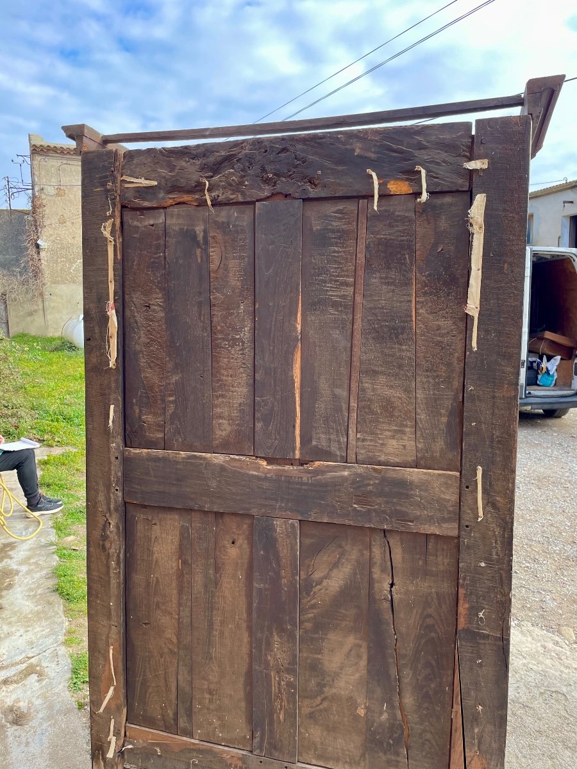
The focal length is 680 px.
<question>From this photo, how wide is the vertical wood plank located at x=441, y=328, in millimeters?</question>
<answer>131 millimeters.</answer>
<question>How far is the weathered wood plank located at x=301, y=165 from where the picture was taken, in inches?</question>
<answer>77.6 inches.</answer>
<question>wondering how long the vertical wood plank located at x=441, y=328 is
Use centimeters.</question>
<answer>77.9 centimeters.</answer>
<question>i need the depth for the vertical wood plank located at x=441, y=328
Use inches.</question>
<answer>75.7 inches.</answer>
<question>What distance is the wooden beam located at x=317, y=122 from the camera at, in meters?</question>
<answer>2.034 meters.</answer>
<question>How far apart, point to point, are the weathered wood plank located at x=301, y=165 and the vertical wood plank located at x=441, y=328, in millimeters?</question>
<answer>622 millimeters.</answer>
